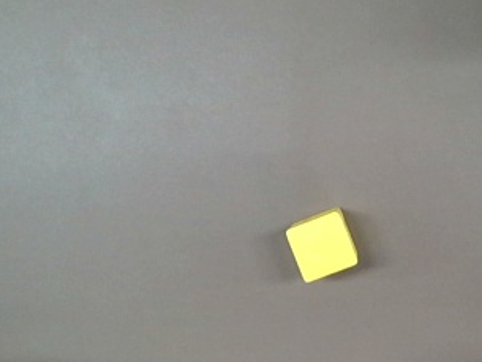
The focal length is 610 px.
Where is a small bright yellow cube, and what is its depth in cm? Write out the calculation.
Location: (321, 241)
Endpoints: (312, 216), (333, 274)
Span in pixels = sqrt((333 - 312)^2 + (274 - 216)^2) = 62 px
True span: about 5.3 cm
Depth = focal length * true span / span in pixels = 610 * 5.3 / 62 = 52.1 cm
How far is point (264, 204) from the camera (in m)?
0.574
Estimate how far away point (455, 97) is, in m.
0.547
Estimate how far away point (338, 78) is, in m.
0.552
